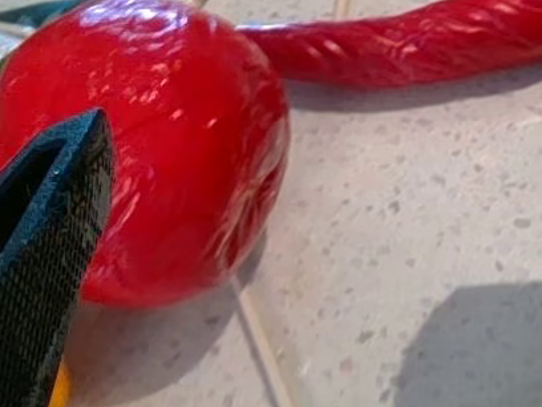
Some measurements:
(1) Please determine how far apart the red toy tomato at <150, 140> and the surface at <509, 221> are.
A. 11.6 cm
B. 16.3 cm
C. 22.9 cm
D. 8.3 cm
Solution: A
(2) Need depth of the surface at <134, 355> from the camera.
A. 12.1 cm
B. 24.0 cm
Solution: B
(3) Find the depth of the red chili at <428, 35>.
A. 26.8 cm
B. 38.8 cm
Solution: A
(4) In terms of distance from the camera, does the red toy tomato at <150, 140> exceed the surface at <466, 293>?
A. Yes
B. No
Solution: B
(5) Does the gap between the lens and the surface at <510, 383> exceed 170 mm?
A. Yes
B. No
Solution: A
